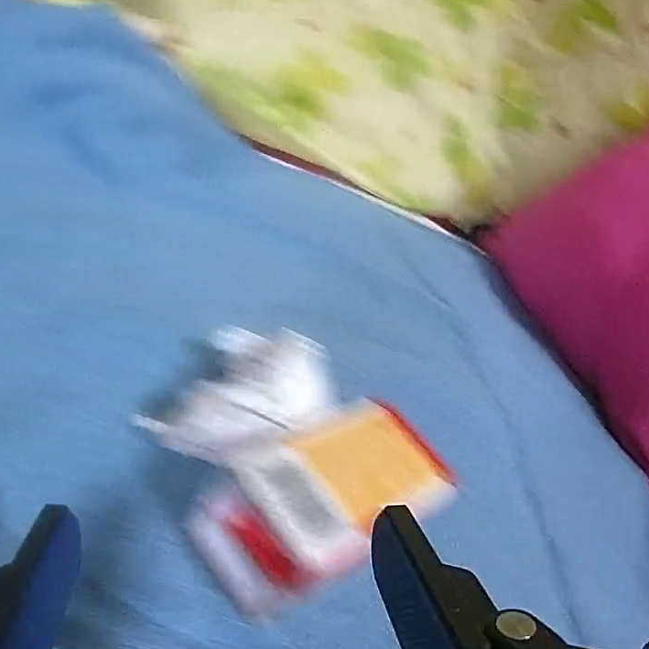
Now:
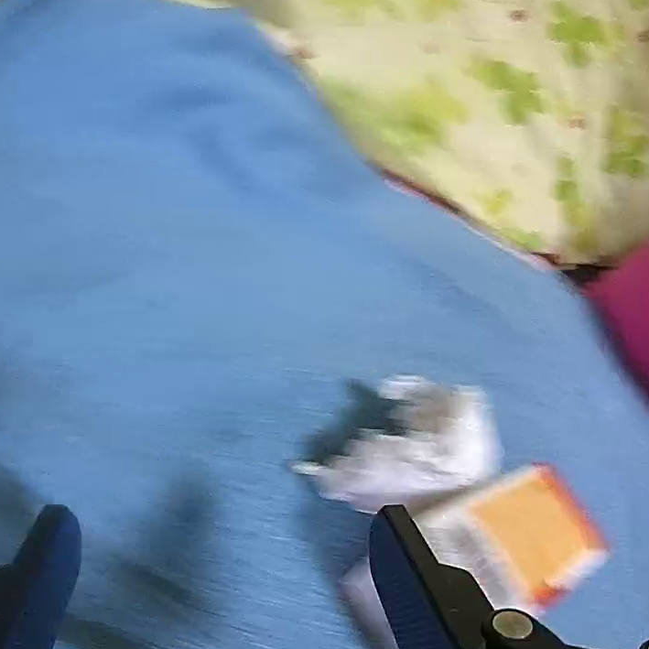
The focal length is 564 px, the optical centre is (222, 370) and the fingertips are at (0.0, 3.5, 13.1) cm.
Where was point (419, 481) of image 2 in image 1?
[250, 424]
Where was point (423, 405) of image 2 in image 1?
[250, 349]
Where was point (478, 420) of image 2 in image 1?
[309, 361]
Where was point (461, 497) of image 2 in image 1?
[291, 437]
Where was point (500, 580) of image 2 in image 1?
[333, 516]
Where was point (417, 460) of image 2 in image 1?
[248, 405]
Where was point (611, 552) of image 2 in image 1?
[461, 483]
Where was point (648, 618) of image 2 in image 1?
[542, 552]
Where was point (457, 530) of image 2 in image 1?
[280, 469]
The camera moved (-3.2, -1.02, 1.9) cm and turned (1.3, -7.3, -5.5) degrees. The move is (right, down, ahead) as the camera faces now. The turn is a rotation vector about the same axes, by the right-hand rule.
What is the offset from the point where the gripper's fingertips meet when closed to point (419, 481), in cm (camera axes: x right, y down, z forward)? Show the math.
Same point in image 1: (250, 424)
Lens distortion: too large to triangulate
Depth: about 16.9 cm
Right of the camera: about 6.3 cm
Down from the camera: about 3.5 cm
From the fingertips = (right, down, depth) - fingertips = (6.3, 3.5, 16.9) - (0.0, 3.5, 13.1) = (6.3, 0.0, 3.8) cm
Would closing now pinch that exact spot? no
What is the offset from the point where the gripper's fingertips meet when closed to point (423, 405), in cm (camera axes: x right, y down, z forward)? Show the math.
Same point in image 1: (250, 349)
Lens distortion: too large to triangulate
Depth: about 19.9 cm
Right of the camera: about 7.4 cm
Down from the camera: about 1.3 cm
From the fingertips = (right, down, depth) - fingertips = (7.4, 1.3, 19.9) - (0.0, 3.5, 13.1) = (7.4, -2.2, 6.8) cm
Would closing now pinch that exact spot? no
